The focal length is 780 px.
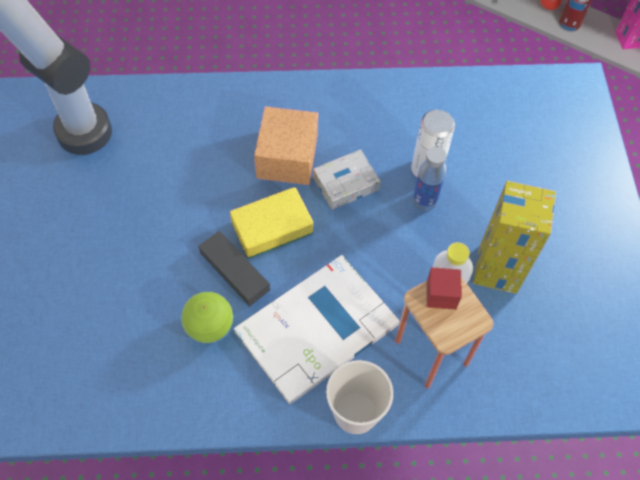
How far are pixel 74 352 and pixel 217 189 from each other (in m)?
0.350

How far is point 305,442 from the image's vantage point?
43.59 inches

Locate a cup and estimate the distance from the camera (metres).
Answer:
[359, 395], 1.137 metres

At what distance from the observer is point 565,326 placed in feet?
3.932

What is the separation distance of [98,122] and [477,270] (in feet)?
2.229

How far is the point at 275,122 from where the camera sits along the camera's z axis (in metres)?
1.293

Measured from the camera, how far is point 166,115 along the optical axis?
1.380 metres

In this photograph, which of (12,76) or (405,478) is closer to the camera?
(405,478)

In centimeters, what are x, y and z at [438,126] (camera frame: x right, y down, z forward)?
(18.4, -17.6, 121.1)

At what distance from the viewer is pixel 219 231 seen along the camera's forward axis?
123.9cm

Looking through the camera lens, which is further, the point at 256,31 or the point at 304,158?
the point at 256,31

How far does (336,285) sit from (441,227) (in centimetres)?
20.8

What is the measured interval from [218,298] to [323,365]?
18.3 cm

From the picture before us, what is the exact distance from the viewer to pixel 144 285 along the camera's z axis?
1221mm

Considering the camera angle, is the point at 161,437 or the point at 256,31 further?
the point at 256,31

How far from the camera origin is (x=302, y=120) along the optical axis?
129.6 cm

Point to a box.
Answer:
[286, 145]

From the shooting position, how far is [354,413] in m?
1.124

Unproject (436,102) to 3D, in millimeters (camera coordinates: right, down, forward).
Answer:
(210, -248, 1404)
